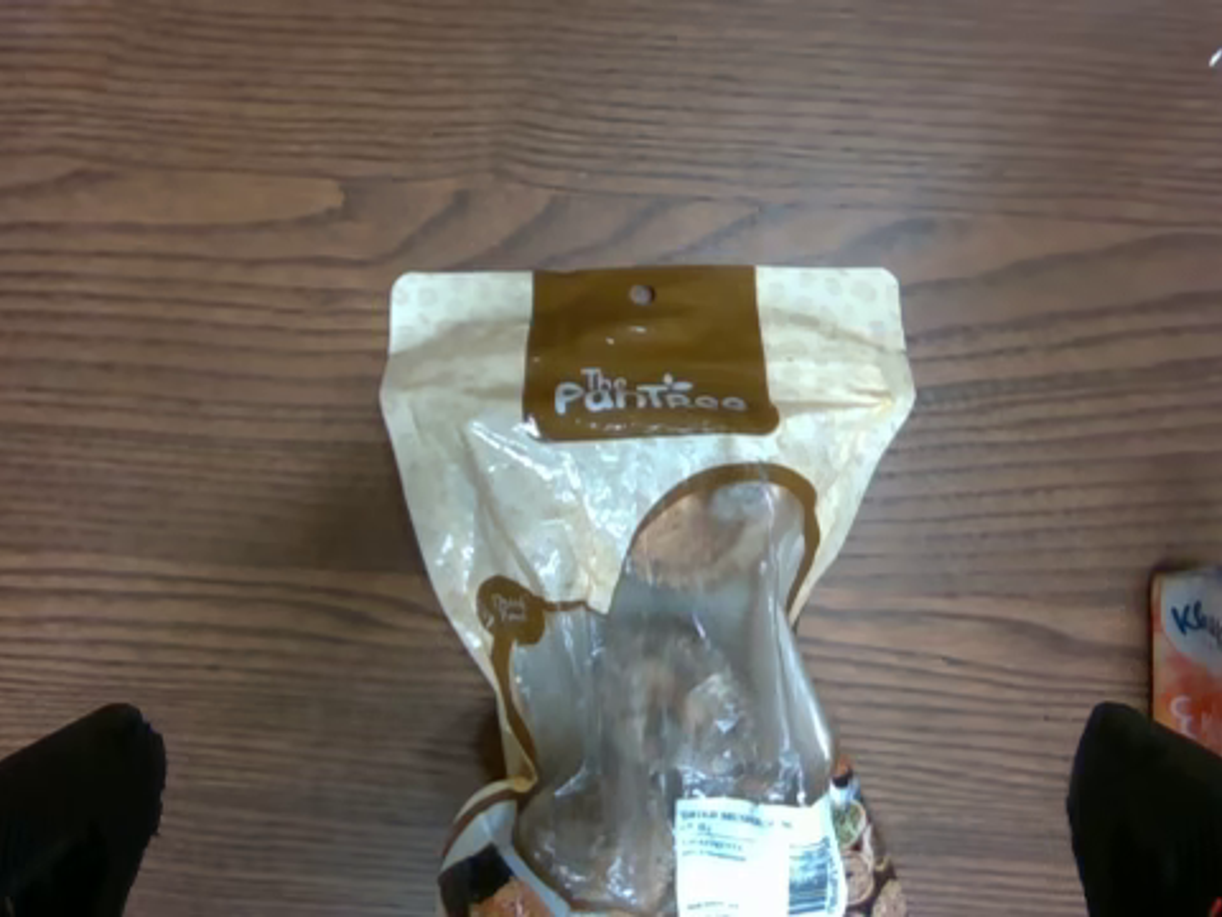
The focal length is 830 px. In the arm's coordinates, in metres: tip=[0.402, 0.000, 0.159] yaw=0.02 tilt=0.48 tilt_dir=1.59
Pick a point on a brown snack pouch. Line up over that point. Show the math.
Brown snack pouch: pixel (642, 416)
Spot straight below the gripper: (591, 591)
Offset right in the picture: about 0.013 m
Offset up in the picture: about 0.049 m
Picture right, in the arm's axes = (cos(yaw), sin(yaw)) = (cos(0.02), sin(0.02)) = (1.000, 0.020)
Picture up, in the arm's axes = (-sin(yaw), cos(yaw)) = (-0.020, 1.000)
Move = offset right * picture right + offset up * picture up = 0.013 * (1.000, 0.020) + 0.049 * (-0.020, 1.000) = (0.012, 0.049) m
New position = tip + move = (0.402, 0.000) + (0.012, 0.049) = (0.414, 0.049) m
Length of the move = sqrt(0.012^2 + 0.049^2) = 0.050 m
Lined up to begin with (within 0.02 m)? 0.050 >= 0.02, so no
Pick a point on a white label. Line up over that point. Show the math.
White label: pixel (757, 852)
Spot straight below the gripper: (591, 591)
Offset right in the picture: about 0.048 m
Offset up in the picture: about -0.072 m
Picture right, in the arm's axes = (cos(yaw), sin(yaw)) = (cos(0.02), sin(0.02)) = (1.000, 0.020)
Picture up, in the arm's axes = (-sin(yaw), cos(yaw)) = (-0.020, 1.000)
Move = offset right * picture right + offset up * picture up = 0.048 * (1.000, 0.020) + (-0.072) * (-0.020, 1.000) = (0.049, -0.071) m
New position = tip + move = (0.402, 0.000) + (0.049, -0.071) = (0.451, -0.071) m
Length of the move = sqrt(0.049^2 + (-0.071)^2) = 0.086 m
Lined up to begin with (within 0.02 m)? 0.086 >= 0.02, so no
